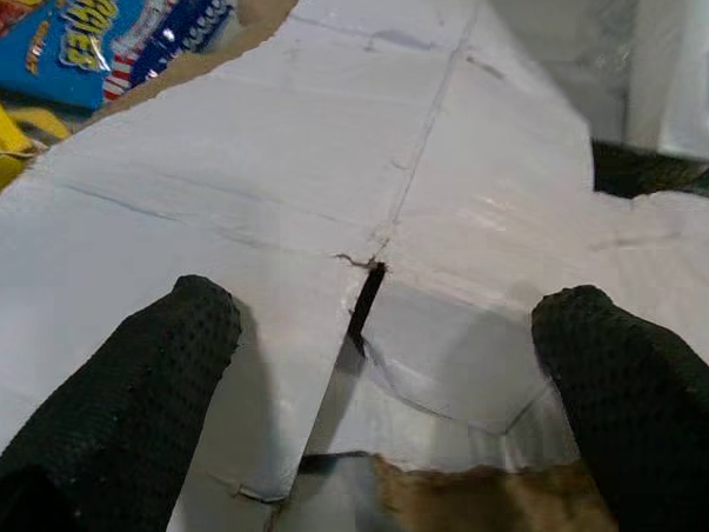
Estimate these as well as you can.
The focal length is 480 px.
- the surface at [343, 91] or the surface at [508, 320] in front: The surface at [508, 320]
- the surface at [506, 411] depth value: 10.3 cm
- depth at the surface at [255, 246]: 11.5 cm
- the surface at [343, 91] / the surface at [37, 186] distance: 9.2 cm
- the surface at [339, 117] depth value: 14.0 cm
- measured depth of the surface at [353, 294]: 10.7 cm
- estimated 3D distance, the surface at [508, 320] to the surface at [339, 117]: 7.6 cm
